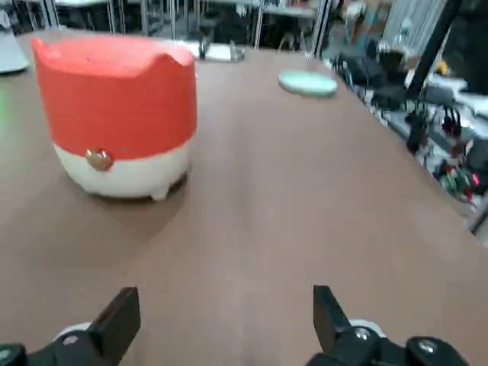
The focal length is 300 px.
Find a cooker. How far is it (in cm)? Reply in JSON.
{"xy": [115, 115], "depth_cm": 30.2}
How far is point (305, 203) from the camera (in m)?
0.427
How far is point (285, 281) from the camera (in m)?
0.317
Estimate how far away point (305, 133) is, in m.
0.620
